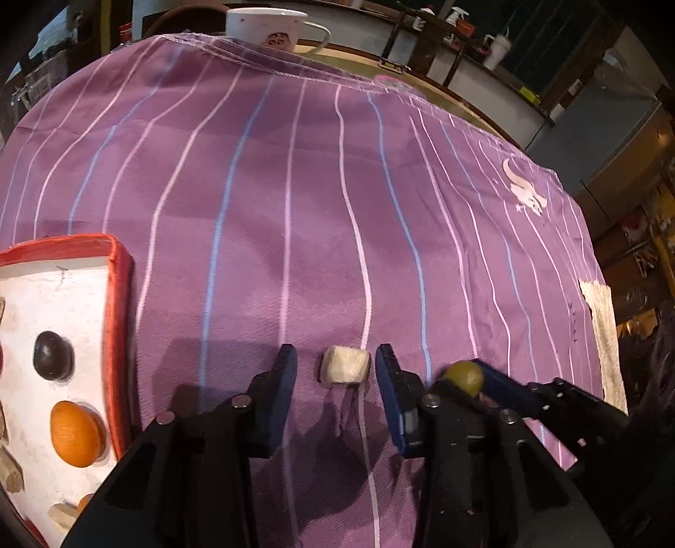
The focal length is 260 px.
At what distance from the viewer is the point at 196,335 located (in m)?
0.115

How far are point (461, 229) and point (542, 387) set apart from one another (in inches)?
5.49

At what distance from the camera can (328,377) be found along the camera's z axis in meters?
0.114

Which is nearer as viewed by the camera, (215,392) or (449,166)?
(215,392)

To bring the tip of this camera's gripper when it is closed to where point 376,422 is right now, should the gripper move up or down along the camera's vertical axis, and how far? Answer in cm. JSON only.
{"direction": "down", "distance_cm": 4.0}

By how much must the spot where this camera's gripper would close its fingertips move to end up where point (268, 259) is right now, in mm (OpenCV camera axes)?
(-38, -48, 11)

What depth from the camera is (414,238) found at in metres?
0.180

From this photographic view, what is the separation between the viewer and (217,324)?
120 millimetres

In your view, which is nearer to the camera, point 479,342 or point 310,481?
point 310,481

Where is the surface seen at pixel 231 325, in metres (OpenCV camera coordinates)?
(-0.053, 0.021, 0.122)

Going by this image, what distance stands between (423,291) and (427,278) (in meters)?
0.011

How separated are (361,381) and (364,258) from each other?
0.074 m

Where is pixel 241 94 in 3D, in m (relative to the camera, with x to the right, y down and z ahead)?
(-0.105, -0.208, 0.216)

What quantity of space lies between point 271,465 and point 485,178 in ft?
1.191

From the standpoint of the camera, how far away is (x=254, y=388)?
0.278ft

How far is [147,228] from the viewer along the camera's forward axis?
0.123m

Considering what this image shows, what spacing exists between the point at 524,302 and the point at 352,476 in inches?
8.24

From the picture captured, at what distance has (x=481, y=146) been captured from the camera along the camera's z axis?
0.329m

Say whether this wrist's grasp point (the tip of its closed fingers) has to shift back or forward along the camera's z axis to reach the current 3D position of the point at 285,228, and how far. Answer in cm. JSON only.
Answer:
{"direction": "forward", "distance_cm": 2.6}

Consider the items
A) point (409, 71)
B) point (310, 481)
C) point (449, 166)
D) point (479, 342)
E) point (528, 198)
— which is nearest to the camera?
point (310, 481)

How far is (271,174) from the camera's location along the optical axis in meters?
0.173

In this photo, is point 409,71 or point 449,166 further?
point 409,71

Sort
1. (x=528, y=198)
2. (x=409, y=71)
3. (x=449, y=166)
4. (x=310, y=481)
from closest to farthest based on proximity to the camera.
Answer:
(x=310, y=481) → (x=449, y=166) → (x=528, y=198) → (x=409, y=71)

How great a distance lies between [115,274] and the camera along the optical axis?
0.089 metres

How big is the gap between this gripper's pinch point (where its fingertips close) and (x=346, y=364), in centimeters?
1.7

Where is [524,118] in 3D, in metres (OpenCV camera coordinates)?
(1.173, -1.032, 1.051)

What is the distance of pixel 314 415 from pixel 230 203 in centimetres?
13.5
